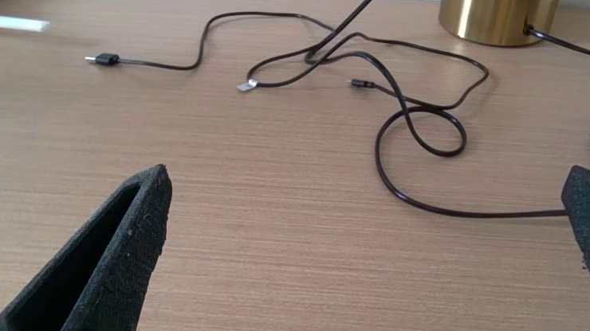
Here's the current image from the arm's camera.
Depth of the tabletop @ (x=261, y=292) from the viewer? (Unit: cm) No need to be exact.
31 cm
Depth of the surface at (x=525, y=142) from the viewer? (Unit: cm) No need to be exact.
42 cm
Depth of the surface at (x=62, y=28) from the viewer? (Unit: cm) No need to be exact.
58 cm
